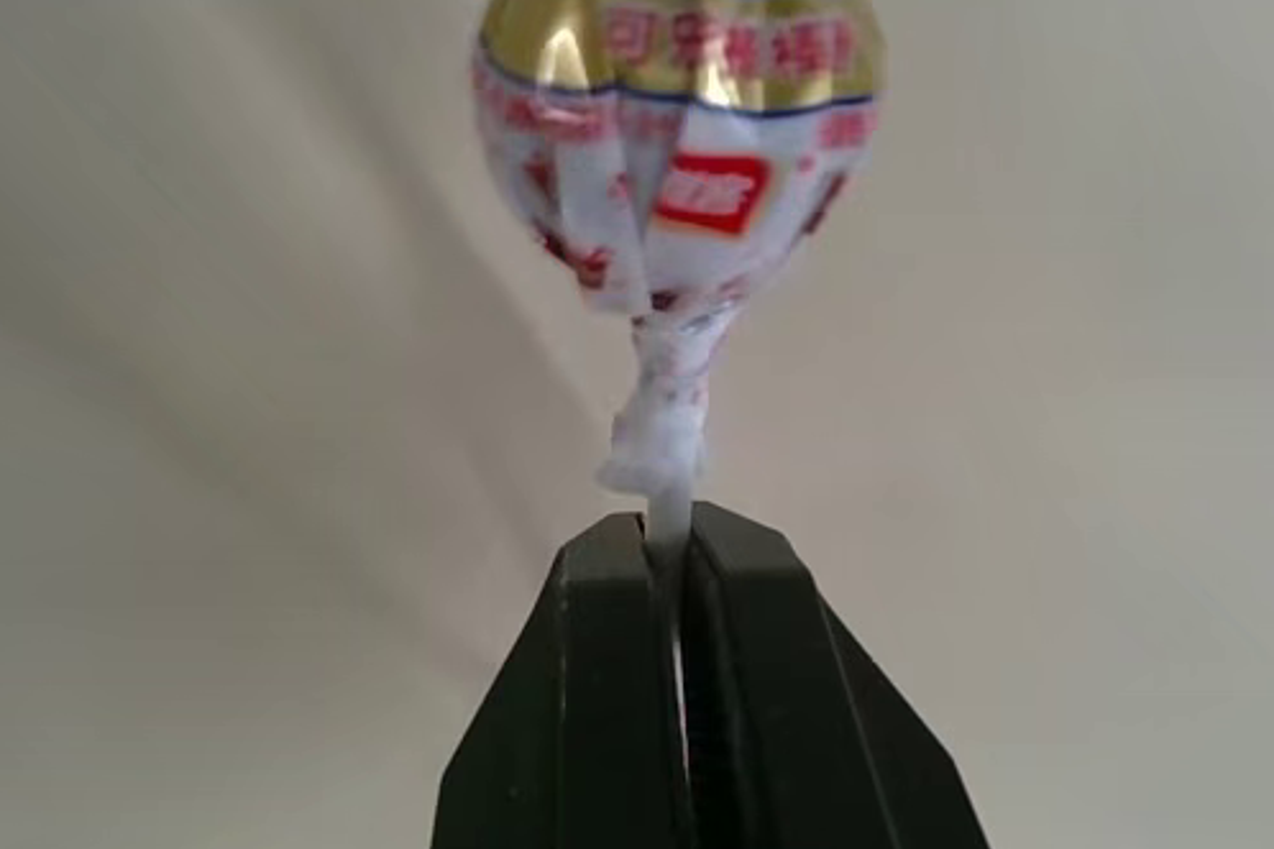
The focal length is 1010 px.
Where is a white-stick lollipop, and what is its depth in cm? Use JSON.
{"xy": [679, 85], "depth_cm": 7.3}
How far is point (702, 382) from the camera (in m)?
0.090
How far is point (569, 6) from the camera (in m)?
0.074
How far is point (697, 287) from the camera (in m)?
0.081
